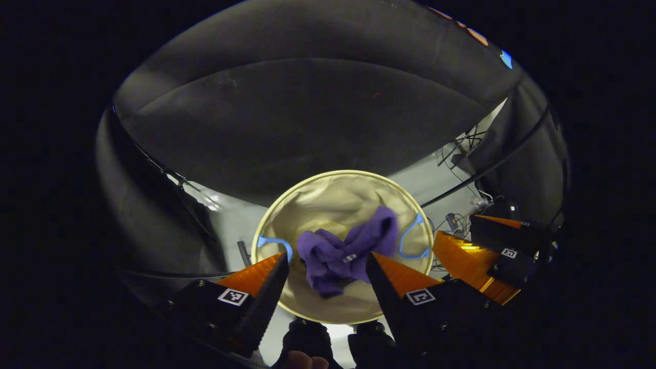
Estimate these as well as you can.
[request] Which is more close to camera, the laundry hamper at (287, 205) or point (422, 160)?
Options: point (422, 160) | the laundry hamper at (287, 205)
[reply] the laundry hamper at (287, 205)
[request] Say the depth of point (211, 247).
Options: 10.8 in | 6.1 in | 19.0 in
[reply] 19.0 in
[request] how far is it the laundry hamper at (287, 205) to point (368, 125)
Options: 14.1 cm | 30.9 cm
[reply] 30.9 cm
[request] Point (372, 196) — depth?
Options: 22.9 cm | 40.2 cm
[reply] 40.2 cm
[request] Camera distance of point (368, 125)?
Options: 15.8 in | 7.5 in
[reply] 15.8 in
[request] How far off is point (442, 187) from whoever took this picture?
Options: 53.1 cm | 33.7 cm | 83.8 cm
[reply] 83.8 cm
